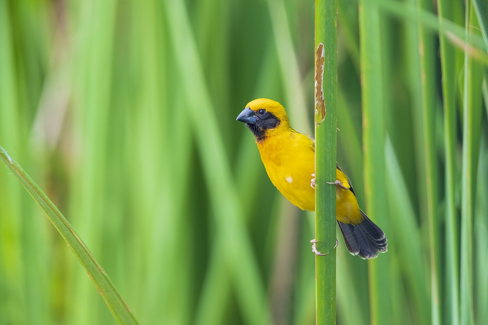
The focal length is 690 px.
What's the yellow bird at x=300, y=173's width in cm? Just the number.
4.4
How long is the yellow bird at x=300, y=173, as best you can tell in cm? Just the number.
14.0
